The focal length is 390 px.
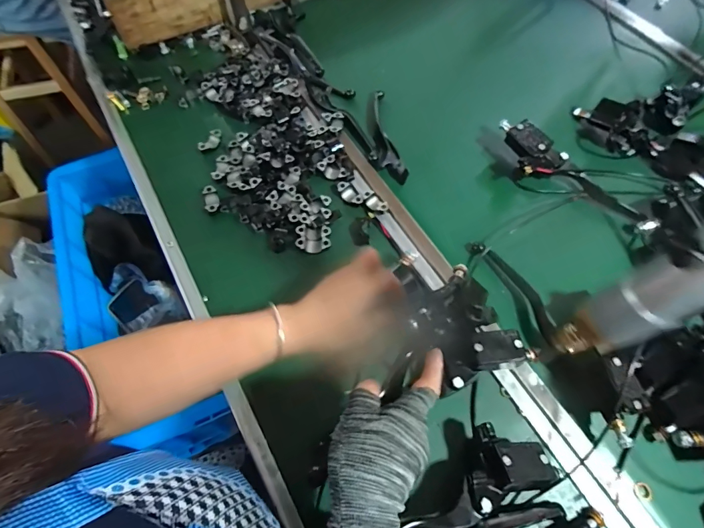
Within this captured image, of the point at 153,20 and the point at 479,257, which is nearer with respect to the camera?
the point at 479,257

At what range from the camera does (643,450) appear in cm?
40.2

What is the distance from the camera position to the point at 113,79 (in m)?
0.660

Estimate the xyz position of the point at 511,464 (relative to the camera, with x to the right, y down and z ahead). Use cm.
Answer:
(14.6, 18.3, 35.4)

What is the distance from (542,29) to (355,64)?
1.202 ft

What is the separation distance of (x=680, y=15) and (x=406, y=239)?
79.4cm

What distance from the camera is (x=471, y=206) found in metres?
0.554

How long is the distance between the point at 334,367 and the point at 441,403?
124 millimetres

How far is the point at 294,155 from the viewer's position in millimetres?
567

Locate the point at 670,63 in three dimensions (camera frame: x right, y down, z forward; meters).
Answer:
(0.556, -0.350, 0.675)

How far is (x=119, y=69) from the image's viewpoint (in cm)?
67.2

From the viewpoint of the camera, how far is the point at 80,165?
29.93 inches

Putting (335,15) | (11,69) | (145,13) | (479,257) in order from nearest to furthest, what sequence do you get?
(479,257), (145,13), (335,15), (11,69)

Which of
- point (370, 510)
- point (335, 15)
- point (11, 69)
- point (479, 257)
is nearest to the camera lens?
point (370, 510)

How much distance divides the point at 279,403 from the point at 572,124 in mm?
610

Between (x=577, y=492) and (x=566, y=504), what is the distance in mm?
17

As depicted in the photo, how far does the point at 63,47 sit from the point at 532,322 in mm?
1604

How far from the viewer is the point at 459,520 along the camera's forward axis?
13.18 inches

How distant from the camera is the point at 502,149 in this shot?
59.4cm

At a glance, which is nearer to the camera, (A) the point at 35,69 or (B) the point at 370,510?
(B) the point at 370,510

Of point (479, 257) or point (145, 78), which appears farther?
point (145, 78)

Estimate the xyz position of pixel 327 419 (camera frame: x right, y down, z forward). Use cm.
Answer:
(-2.6, 16.4, 40.9)

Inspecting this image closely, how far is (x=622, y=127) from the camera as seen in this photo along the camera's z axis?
567mm
